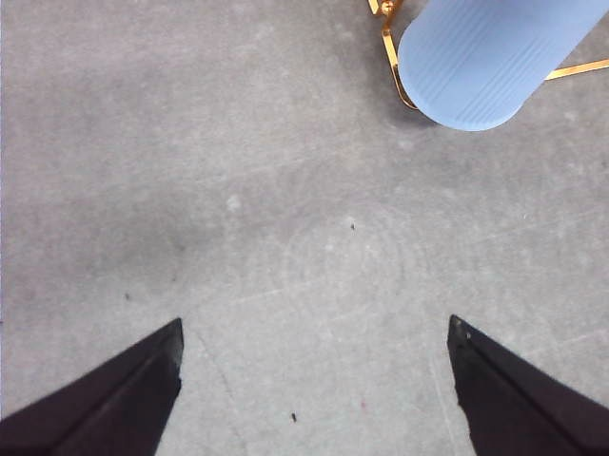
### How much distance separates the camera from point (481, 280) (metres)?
0.294 metres

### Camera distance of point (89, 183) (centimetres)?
27.4 centimetres

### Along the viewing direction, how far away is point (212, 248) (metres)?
0.277 metres

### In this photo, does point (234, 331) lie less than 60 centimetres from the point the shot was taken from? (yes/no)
Yes

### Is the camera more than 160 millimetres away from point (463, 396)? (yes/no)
No

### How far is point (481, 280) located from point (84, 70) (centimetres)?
29.9 centimetres

